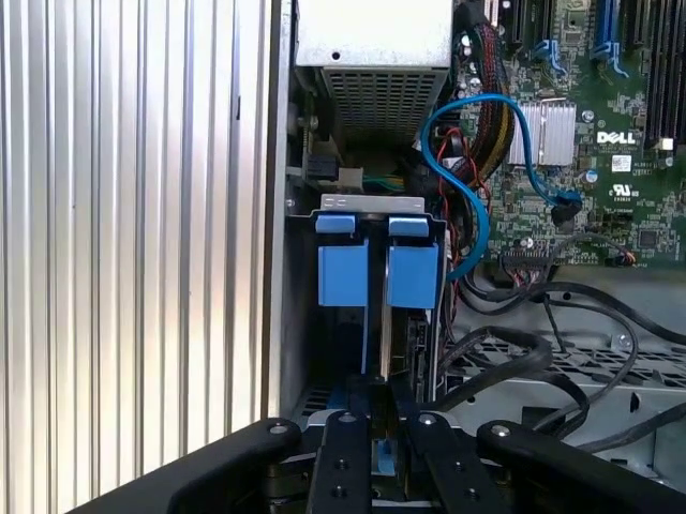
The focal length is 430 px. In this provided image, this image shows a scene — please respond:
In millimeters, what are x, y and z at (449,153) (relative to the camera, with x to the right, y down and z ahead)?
(70, -71, 275)

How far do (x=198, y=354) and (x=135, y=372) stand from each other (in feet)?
0.186

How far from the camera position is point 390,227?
0.586ft

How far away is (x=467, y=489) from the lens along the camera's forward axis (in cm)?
7.7

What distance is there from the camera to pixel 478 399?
0.241 metres

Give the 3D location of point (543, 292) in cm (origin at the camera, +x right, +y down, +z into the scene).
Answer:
(14.8, 2.2, 31.1)

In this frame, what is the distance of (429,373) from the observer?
19.3 centimetres

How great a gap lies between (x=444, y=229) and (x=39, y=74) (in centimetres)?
36.5

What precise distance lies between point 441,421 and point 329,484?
40 millimetres

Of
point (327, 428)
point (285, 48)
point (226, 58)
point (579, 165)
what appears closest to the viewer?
point (327, 428)

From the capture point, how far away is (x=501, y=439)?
9.9cm

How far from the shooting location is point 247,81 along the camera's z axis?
33.6 centimetres

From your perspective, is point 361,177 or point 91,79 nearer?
point 361,177

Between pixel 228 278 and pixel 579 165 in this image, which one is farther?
pixel 228 278

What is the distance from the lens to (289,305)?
205 millimetres

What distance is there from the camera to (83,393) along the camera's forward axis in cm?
35.5

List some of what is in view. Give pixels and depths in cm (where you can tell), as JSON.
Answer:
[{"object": "disk", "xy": [413, 276], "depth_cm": 18.2}, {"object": "blue cable", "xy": [480, 211]}, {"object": "motherboard", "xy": [611, 182], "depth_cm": 30.4}]

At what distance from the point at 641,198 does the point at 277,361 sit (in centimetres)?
28.8
